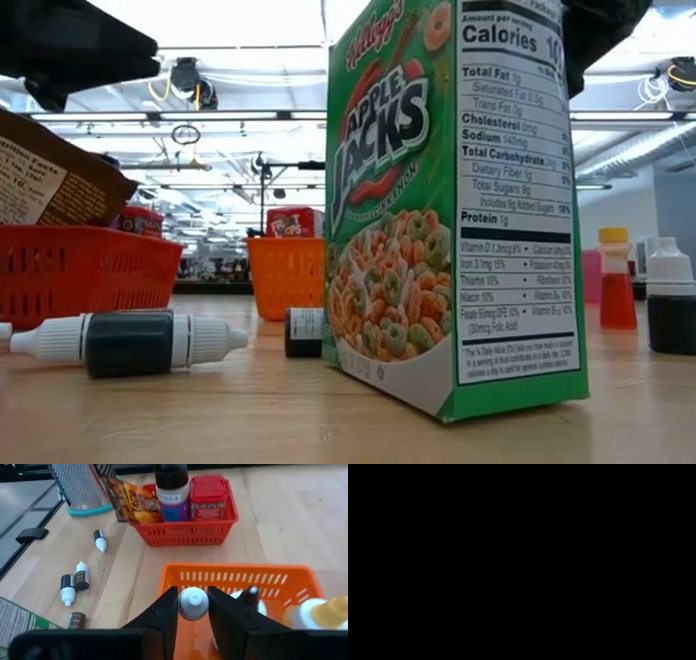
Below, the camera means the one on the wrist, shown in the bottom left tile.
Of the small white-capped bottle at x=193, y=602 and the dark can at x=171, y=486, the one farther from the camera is the dark can.
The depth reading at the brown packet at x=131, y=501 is 253 millimeters.
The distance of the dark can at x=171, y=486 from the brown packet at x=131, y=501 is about 65 millimeters.
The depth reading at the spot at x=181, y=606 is 94 millimeters.
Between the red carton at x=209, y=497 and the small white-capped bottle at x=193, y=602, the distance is 176 millimeters.
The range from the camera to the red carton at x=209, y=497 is 227 millimeters.
